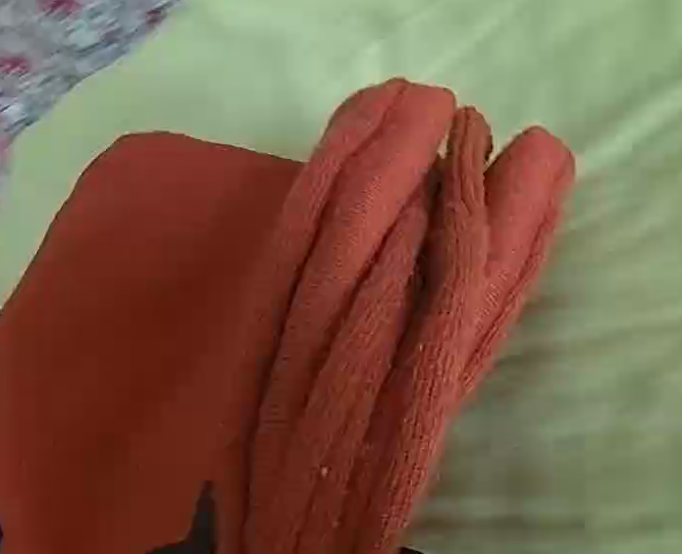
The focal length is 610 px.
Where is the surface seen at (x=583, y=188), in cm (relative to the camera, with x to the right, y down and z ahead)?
(8.1, -3.1, 19.0)

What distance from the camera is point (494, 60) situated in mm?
241

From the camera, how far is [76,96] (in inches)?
21.21

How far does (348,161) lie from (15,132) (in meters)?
0.674

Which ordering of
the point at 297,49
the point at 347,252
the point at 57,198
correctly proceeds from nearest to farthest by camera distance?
the point at 347,252 < the point at 297,49 < the point at 57,198

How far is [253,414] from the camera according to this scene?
0.339ft

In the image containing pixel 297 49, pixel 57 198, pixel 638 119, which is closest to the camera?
pixel 638 119

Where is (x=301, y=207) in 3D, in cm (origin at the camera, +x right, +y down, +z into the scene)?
(-0.7, -1.4, 11.7)

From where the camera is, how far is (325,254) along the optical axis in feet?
0.359

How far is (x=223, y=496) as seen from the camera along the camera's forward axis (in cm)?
9.7

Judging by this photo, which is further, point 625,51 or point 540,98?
point 540,98

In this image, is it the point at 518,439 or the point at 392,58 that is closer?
the point at 518,439

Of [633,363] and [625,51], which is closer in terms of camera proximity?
[633,363]

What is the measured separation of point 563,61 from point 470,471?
156mm

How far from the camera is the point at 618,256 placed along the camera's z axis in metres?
0.168

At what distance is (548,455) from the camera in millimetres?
151

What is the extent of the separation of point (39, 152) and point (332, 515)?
58.7 centimetres

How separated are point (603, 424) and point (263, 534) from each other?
0.099 m

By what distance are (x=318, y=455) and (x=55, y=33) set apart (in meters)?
0.533

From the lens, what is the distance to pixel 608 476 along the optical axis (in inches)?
5.29

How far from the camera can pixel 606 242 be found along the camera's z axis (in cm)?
17.4

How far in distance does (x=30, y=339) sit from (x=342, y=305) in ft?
0.482

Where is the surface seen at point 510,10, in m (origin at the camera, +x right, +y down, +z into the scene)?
(0.076, -0.117, 0.240)
